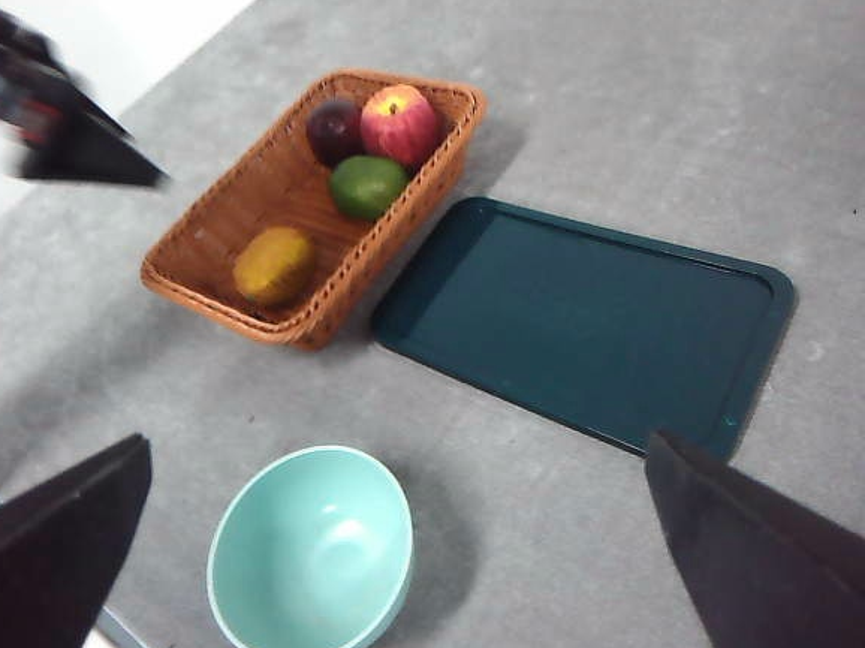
Of the dark tray and the tabletop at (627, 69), the more distant from the viewpoint is the tabletop.
A string stretched from the tabletop to the red fruit at (400, 121) would measure 0.239 metres.
The camera is separated from the bowl by 0.426 metres.
Judging from the image, the dark tray is about 0.270 metres long.
The camera is separated from the red fruit by 0.565 metres.
